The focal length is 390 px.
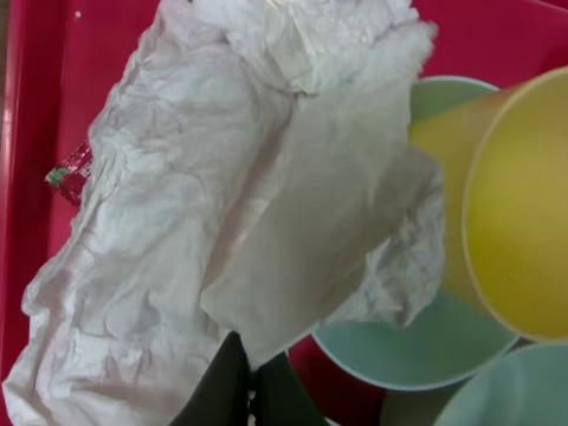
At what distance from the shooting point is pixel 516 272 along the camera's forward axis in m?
0.138

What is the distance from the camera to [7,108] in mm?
127

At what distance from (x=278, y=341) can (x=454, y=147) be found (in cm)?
7.0

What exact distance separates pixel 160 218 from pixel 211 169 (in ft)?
0.082

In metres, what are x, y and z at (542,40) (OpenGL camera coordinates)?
(0.132, 0.089, -0.206)

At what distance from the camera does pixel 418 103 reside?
0.441 feet

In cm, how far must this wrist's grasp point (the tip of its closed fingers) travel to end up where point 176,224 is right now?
5.9

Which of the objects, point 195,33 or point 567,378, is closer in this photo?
point 195,33

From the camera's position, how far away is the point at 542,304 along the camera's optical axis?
12.3cm

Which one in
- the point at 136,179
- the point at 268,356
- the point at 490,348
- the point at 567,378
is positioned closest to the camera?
the point at 268,356

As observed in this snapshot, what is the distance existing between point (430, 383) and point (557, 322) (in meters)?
0.056

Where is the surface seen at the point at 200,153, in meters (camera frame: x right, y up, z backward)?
(-0.030, 0.021, -0.135)

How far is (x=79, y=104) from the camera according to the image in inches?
5.81

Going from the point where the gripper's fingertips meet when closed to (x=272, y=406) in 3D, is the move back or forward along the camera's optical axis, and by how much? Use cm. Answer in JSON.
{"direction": "back", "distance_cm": 3.6}

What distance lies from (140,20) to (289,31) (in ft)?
0.207

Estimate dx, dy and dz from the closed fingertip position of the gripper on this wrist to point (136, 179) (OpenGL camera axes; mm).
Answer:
(-44, 46, -38)

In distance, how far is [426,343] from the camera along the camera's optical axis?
0.168 metres

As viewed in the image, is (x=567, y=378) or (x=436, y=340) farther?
(x=567, y=378)

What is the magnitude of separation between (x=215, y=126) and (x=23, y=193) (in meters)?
0.077

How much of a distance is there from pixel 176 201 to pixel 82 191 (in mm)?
47

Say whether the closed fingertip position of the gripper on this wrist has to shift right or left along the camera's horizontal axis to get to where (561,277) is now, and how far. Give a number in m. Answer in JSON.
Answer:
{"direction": "right", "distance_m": 0.097}

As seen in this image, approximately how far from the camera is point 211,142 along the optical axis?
135mm

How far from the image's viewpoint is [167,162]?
0.440ft

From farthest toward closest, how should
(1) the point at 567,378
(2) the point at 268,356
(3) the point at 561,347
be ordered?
(1) the point at 567,378
(3) the point at 561,347
(2) the point at 268,356

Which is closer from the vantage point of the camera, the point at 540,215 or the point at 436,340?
the point at 540,215

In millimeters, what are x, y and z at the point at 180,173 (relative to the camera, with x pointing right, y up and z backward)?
(-37, 14, -134)

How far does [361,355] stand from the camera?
0.153 m
